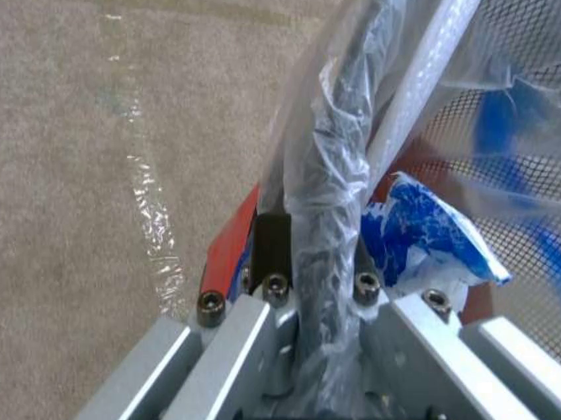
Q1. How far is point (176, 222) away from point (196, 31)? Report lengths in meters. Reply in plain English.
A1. A straight line from point (176, 222) to point (196, 31) would be 0.345 meters long.

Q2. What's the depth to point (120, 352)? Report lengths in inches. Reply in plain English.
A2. From where the picture was taken, point (120, 352) is about 16.3 inches away.

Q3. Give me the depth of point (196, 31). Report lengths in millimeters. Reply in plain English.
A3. The camera is separated from point (196, 31) by 677 millimeters.

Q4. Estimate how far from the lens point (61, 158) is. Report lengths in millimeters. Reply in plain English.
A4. From the lens, point (61, 158) is about 466 millimeters away.

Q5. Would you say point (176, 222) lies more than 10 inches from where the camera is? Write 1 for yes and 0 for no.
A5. 1

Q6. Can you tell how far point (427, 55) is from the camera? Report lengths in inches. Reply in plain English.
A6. Relative to the camera, point (427, 55) sits at a depth of 5.4 inches.

